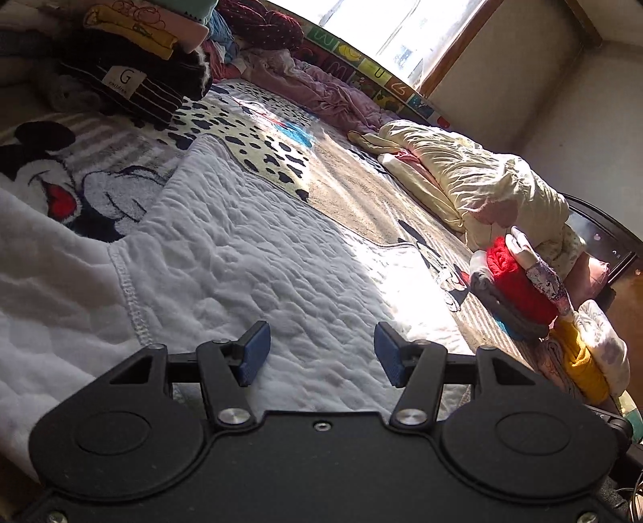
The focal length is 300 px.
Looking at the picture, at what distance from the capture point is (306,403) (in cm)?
13.9

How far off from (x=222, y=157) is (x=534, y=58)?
2.186 m

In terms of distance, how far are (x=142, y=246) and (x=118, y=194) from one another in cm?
7.7

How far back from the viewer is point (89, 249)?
10.7 cm

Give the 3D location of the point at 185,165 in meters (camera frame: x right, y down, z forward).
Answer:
(-0.111, -0.075, 0.216)

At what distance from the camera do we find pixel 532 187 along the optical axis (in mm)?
828

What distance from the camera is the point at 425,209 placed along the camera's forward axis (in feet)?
2.837

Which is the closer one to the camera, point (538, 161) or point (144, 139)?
point (144, 139)

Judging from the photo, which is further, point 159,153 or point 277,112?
point 277,112

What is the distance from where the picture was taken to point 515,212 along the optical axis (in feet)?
2.622

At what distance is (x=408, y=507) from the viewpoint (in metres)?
0.035

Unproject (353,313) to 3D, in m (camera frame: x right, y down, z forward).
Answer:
(0.023, 0.041, 0.225)

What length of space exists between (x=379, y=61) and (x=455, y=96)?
499 millimetres

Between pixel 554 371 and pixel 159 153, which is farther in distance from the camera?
pixel 554 371

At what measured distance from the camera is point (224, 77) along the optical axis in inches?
30.92

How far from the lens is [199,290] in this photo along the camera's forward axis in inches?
5.89

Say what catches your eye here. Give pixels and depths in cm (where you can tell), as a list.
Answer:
- blanket [342,177]
- white quilted garment [249,274]: 18.2 cm

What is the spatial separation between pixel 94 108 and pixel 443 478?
40.8 cm
